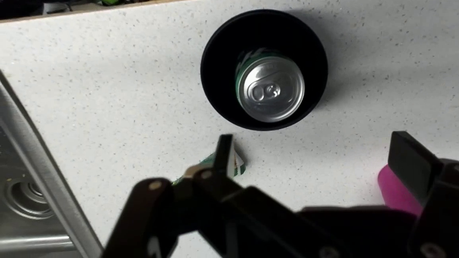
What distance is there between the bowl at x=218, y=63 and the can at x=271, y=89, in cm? roughly 8.1 cm
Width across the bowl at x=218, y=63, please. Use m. About 0.125 m, judging by the image.
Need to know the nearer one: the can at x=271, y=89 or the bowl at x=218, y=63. The can, I think.
